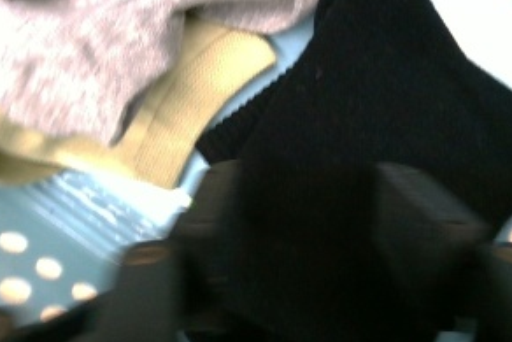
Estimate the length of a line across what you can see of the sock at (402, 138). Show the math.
True span ~ 7.1 cm
Endpoints: (301, 57), (504, 221)
Span in pixels = sqrt((504 - 301)**2 + (221 - 57)**2) = 261 px
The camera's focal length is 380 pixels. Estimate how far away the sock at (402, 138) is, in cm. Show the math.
Distance = focal length * true span / span in pixels = 380 * 7.1 / 261 = 10.3 cm
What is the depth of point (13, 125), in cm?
11.8
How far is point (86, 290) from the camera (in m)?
0.134
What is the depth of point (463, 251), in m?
0.067
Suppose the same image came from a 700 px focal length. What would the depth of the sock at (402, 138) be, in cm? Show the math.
Distance = focal length * true span / span in pixels = 700 * 7.1 / 261 = 19.0 cm
